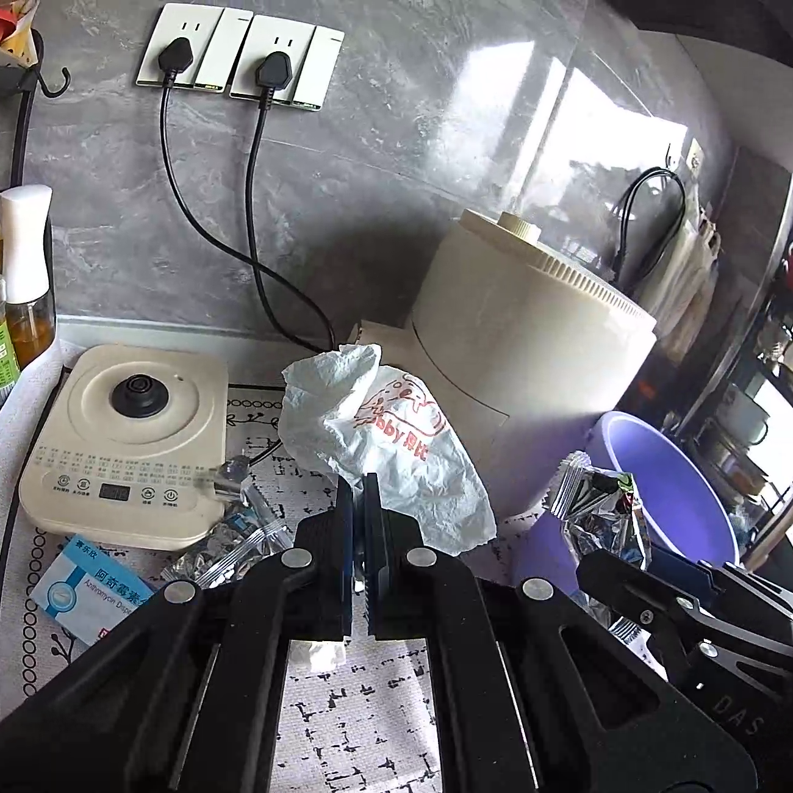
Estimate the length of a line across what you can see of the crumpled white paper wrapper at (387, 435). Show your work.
Physical size ≈ 9.4 cm
Opposite edges: (283, 372), (488, 496)
Size in pixels = √((488 - 283)² + (496 - 372)²) = 240 px
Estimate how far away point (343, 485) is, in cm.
11.5
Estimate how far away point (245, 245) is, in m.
0.349
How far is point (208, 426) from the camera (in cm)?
31.4
